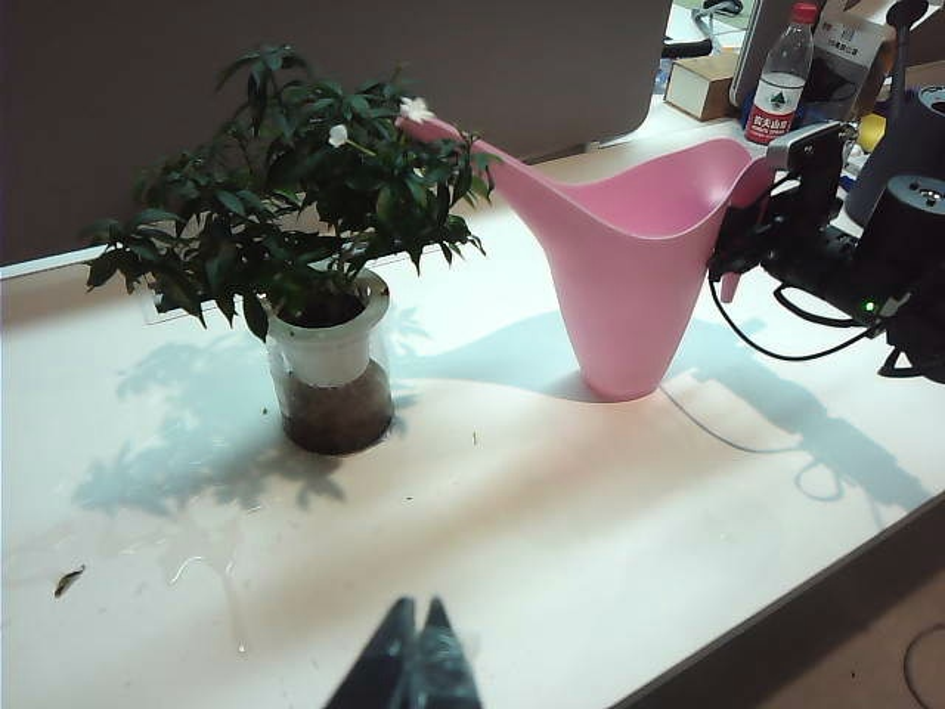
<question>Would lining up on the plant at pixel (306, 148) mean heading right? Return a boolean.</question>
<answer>false</answer>
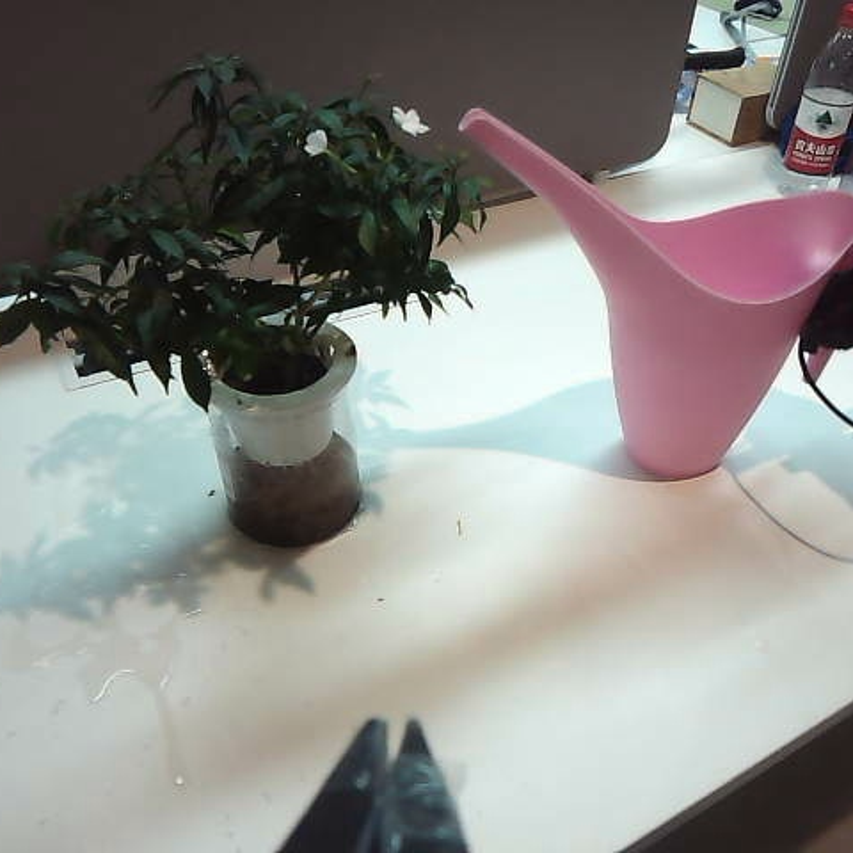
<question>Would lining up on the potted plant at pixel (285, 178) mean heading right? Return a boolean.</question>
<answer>false</answer>
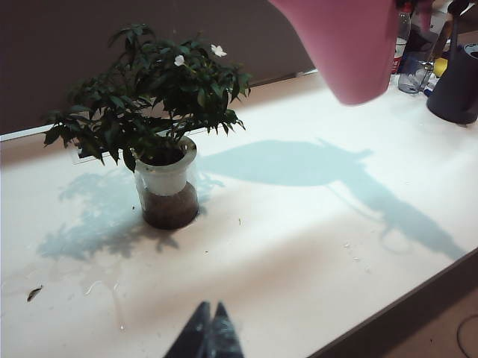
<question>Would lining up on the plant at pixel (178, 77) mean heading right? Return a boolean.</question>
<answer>false</answer>
